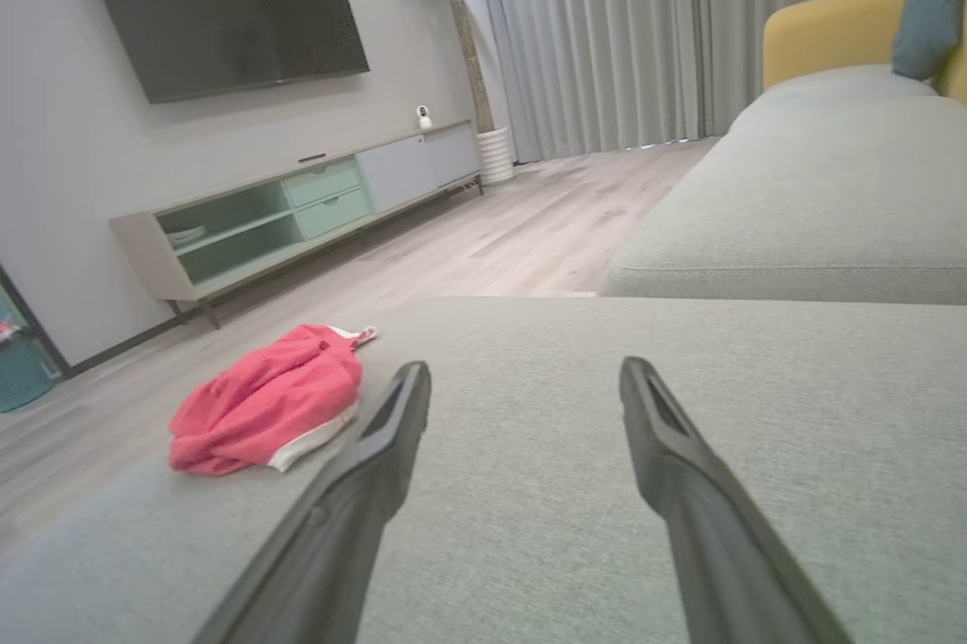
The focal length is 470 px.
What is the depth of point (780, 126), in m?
1.063
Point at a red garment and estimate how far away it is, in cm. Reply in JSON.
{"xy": [274, 399], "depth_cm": 34.5}
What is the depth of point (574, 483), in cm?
23.9
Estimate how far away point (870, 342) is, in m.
0.290
